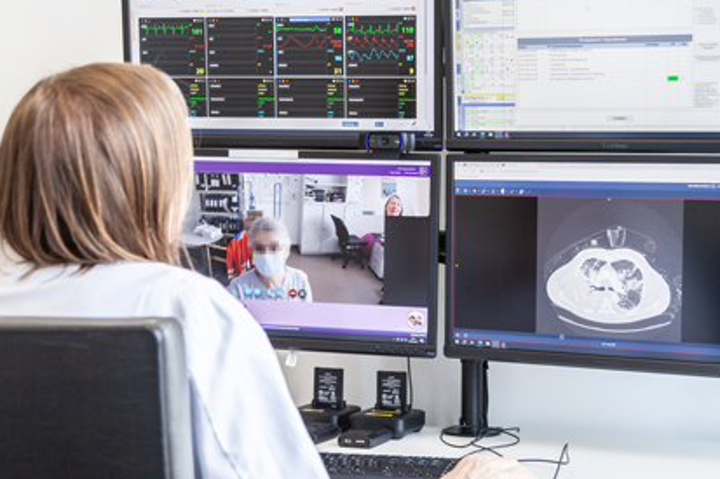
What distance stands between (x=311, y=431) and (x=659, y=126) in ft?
2.86

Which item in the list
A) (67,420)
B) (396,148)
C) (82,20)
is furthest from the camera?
(82,20)

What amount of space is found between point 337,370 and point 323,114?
529mm

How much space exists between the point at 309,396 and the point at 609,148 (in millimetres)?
860

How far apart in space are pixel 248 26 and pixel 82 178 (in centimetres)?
101

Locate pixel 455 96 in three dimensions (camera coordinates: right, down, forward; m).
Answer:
(0.19, -0.28, 1.87)

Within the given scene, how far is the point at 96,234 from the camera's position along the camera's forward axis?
104 cm

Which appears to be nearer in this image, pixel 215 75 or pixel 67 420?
pixel 67 420

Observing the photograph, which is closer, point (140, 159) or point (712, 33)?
point (140, 159)

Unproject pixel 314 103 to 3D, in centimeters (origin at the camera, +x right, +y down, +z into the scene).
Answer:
(-9, -28, 196)

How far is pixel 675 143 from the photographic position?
175 centimetres

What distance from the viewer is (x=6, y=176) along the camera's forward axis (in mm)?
1062

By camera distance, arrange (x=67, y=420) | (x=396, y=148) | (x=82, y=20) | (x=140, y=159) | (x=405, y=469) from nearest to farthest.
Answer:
(x=67, y=420) → (x=140, y=159) → (x=405, y=469) → (x=396, y=148) → (x=82, y=20)

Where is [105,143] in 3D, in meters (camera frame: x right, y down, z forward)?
(-0.28, -0.10, 1.04)

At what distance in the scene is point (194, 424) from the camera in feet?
3.18

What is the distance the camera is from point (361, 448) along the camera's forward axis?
5.80 ft

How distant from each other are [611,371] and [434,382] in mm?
375

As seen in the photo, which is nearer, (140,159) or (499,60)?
(140,159)

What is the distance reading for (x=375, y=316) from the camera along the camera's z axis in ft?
6.09

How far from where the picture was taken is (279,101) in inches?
77.7

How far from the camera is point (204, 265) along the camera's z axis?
1948 mm

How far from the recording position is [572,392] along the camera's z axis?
1974 millimetres

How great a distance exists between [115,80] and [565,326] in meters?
1.00
